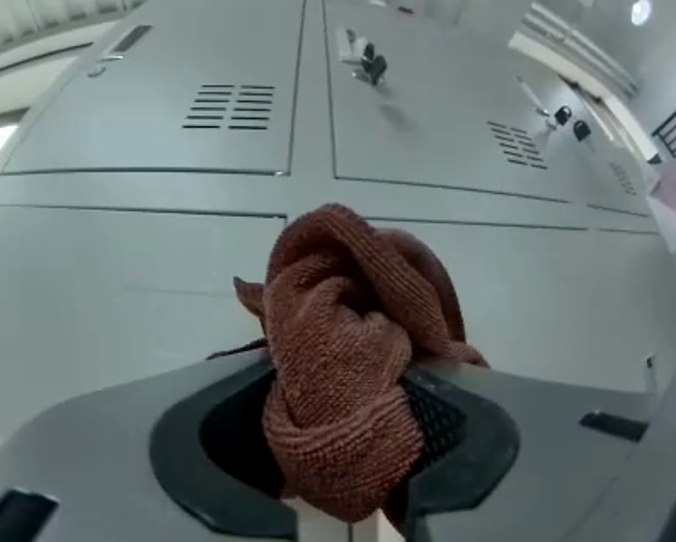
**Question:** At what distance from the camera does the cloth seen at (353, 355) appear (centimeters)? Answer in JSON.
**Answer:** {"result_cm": 6.9}

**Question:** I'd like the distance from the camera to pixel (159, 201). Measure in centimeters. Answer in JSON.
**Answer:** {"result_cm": 13.3}

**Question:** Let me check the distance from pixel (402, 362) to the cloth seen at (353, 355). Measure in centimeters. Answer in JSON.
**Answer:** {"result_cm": 1.5}

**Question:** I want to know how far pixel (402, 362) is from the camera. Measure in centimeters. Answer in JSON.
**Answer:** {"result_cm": 7.3}

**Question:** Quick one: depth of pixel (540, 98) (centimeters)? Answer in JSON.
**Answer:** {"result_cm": 30.5}

